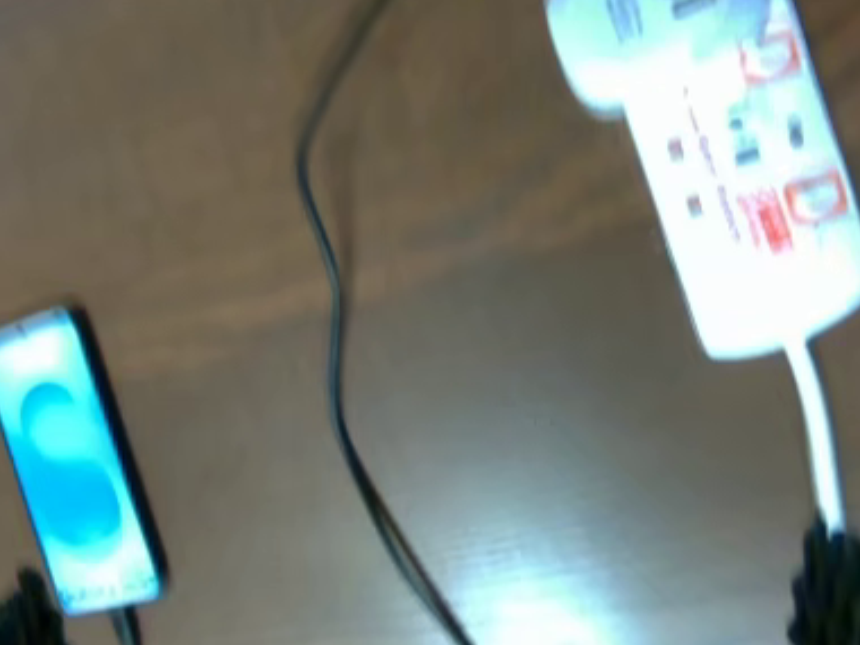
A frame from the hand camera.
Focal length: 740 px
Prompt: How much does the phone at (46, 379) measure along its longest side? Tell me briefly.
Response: Best guess, 16.4 cm.

